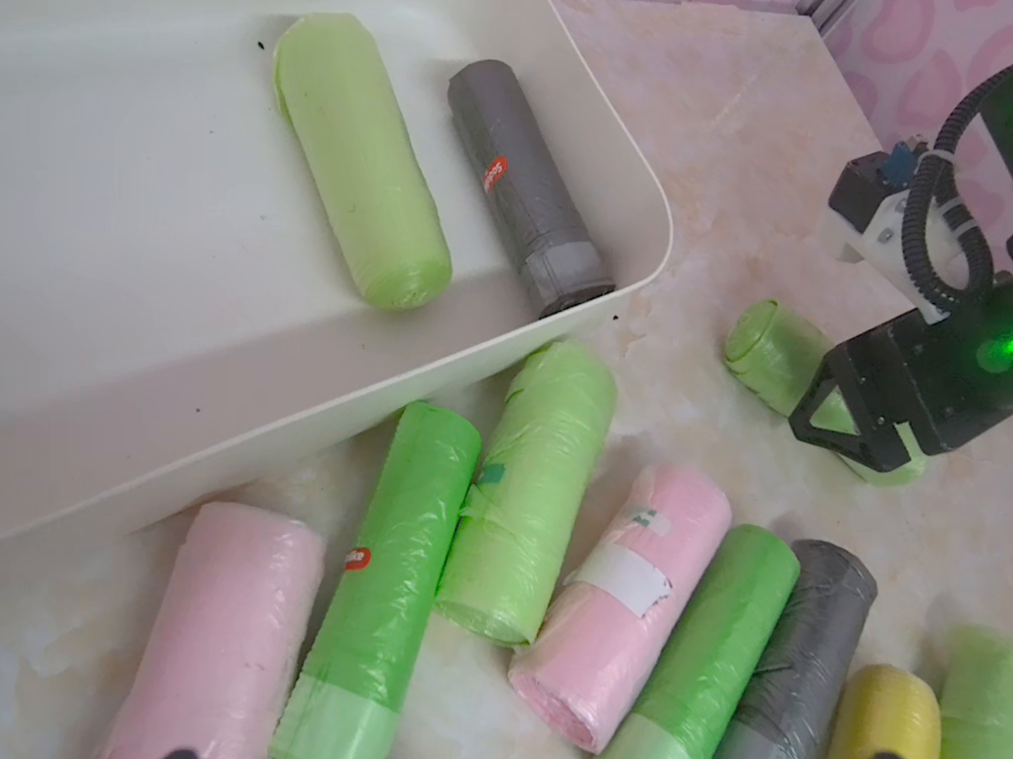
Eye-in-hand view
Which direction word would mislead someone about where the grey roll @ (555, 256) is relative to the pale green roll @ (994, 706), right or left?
right
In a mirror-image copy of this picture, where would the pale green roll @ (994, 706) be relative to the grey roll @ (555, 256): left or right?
left
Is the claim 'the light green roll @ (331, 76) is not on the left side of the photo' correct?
no
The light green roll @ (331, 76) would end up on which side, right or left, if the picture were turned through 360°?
left
